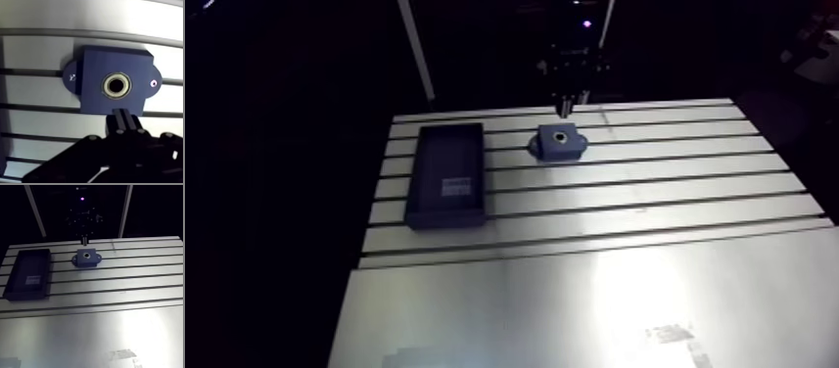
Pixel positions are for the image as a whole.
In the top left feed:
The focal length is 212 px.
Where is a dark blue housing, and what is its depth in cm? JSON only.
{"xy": [93, 68], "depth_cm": 22.0}
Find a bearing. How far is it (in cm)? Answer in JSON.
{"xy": [117, 86], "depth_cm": 23.0}
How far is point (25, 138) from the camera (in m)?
0.297
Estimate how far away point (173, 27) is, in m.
0.219
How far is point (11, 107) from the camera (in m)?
0.275
